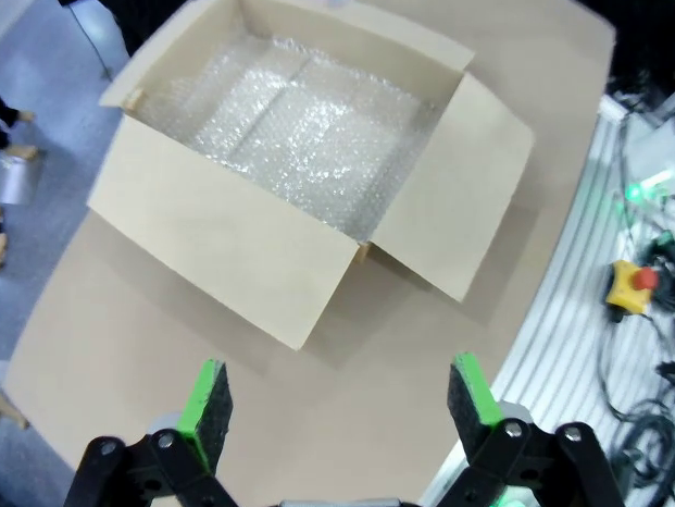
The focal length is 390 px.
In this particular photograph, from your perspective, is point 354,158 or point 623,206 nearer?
point 354,158

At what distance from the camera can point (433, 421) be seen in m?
0.44

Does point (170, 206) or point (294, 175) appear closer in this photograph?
point (170, 206)

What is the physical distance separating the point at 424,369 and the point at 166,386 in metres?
0.32

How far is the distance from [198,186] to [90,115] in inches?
65.43

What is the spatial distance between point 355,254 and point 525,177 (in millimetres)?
284

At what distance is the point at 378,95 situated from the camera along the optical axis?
533mm

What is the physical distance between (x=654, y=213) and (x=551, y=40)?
0.42 metres

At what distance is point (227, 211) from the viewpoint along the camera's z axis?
0.40m

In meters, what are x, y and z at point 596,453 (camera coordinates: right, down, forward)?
(0.068, 0.052, 0.078)

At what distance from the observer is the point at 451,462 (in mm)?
558

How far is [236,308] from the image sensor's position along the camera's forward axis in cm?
40.1

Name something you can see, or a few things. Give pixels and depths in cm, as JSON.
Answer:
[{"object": "box", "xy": [313, 153], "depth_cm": 51.1}]

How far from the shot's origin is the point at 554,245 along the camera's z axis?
488mm

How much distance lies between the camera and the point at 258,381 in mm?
450

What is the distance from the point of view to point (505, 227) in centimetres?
49.3

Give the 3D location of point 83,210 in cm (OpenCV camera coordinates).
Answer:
(-108.3, -18.5, 143.2)
